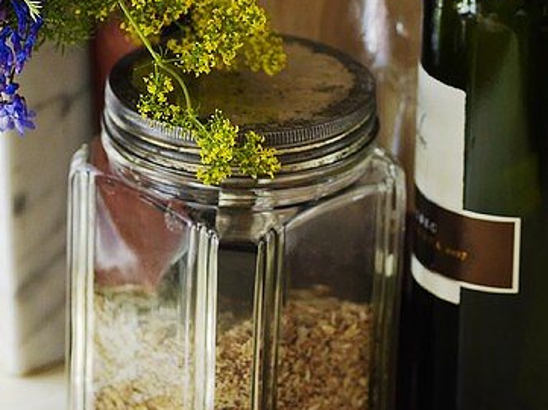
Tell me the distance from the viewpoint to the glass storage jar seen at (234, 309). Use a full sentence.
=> The glass storage jar seen at (234, 309) sits 1.059 m from the camera.
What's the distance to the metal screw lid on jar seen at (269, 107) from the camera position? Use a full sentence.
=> From the viewpoint of this photo, the metal screw lid on jar seen at (269, 107) is 1.074 m away.
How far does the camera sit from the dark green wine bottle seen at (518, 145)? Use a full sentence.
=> From where the picture was taken, the dark green wine bottle seen at (518, 145) is about 1.073 m away.
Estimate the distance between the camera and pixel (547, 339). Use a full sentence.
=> Measured from the camera, pixel (547, 339) is 1.098 m away.
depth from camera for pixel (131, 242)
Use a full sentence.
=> By my estimate, pixel (131, 242) is 1.080 m from the camera.
